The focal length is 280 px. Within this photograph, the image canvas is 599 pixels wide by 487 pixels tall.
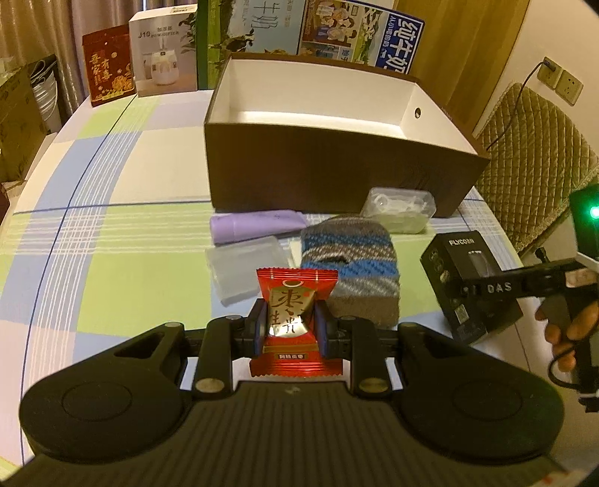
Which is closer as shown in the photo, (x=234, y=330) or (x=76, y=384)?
(x=76, y=384)

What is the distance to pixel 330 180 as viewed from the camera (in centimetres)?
29.9

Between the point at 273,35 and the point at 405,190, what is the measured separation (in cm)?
40.4

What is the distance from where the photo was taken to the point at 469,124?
84.4cm

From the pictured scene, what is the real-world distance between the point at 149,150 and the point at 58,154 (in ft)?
0.655

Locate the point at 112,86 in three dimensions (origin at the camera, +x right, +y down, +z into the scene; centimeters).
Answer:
(-38.4, -32.3, 44.1)

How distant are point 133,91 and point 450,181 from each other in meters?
0.629

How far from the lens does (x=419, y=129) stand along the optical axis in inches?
17.34

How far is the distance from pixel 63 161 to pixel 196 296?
362mm

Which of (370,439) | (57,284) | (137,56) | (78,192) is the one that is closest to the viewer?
(370,439)

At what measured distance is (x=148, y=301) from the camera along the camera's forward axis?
0.808ft

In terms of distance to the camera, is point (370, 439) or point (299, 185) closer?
point (370, 439)

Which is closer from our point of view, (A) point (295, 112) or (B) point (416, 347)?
(B) point (416, 347)

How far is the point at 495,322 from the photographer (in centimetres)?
21.3

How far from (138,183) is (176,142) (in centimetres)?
10.1

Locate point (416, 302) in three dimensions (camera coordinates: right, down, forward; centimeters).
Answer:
(14.0, 7.2, 28.4)

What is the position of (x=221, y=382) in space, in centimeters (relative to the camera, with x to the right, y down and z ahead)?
(-1.8, 3.6, 6.2)

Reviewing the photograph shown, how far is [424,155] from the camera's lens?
0.275m

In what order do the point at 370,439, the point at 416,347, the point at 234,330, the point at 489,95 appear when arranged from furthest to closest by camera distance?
the point at 489,95 > the point at 234,330 > the point at 416,347 > the point at 370,439

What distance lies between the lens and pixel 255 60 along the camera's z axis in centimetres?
39.0

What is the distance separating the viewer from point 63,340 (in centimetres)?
19.8

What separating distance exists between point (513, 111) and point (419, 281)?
78.3 cm

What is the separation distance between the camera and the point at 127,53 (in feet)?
1.318
